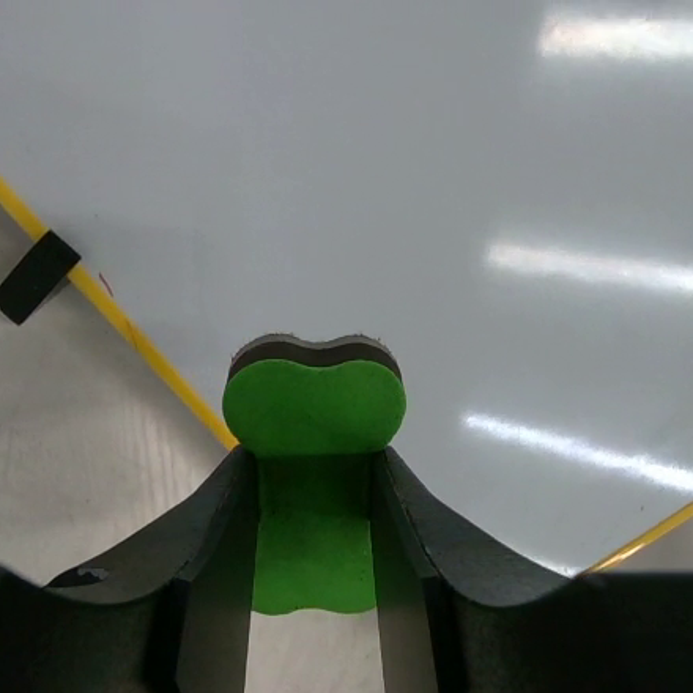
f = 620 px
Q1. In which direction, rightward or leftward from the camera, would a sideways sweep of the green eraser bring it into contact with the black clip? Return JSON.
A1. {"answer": "leftward"}

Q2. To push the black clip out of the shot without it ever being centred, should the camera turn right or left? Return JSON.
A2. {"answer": "right"}

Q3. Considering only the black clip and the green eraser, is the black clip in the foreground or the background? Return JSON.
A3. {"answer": "the background"}

